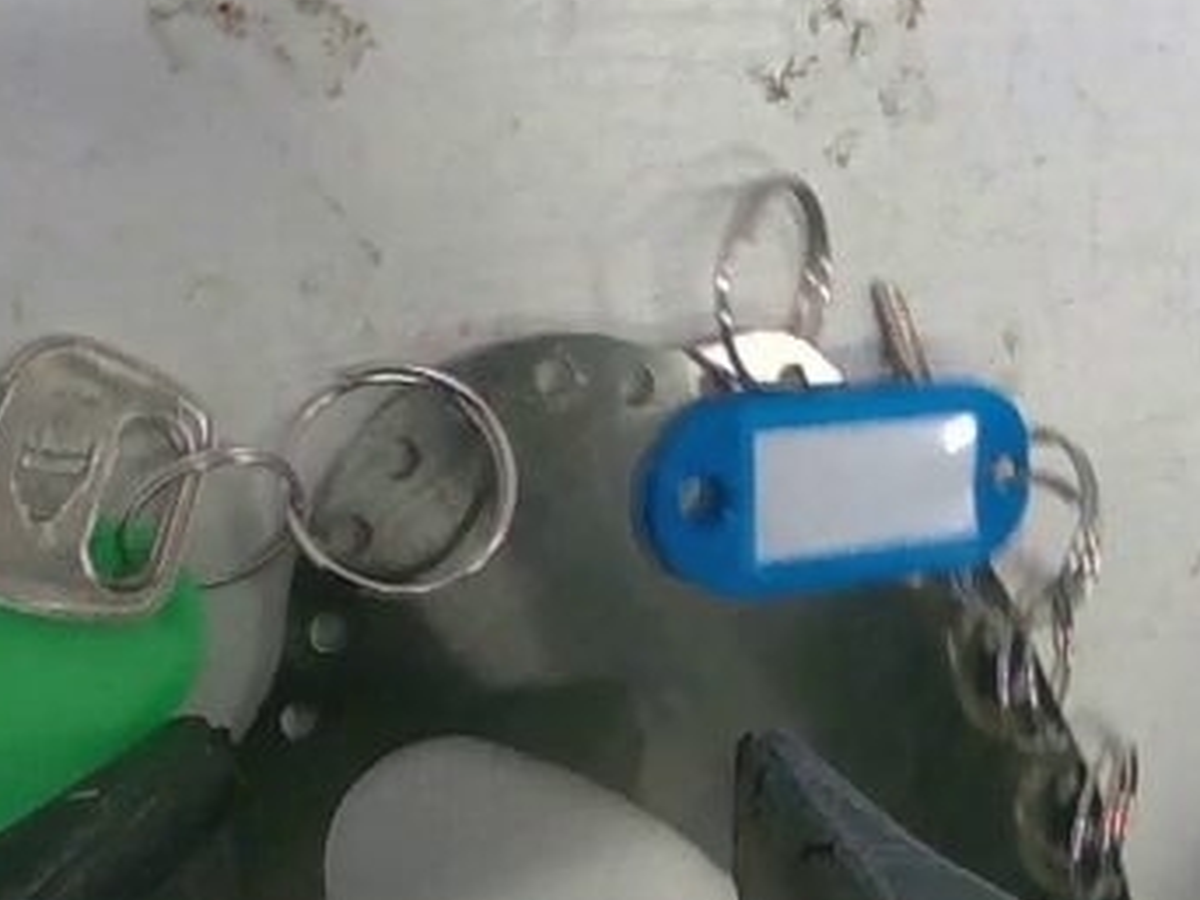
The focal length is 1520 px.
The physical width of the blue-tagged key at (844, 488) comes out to 2.3 centimetres.
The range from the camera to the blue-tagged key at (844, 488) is 17.1 centimetres.
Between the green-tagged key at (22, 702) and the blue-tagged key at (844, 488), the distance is 9.1 centimetres.
